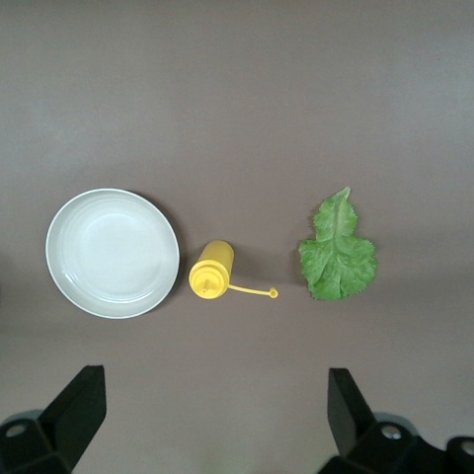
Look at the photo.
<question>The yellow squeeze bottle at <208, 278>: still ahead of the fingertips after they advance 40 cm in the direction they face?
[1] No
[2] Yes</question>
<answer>1</answer>
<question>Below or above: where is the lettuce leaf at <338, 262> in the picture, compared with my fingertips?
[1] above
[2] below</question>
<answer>1</answer>
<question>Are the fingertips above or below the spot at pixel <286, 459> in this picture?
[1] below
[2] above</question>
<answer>2</answer>
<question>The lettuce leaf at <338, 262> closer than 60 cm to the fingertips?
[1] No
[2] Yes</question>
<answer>2</answer>
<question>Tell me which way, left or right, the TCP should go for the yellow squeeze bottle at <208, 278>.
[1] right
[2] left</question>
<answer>2</answer>
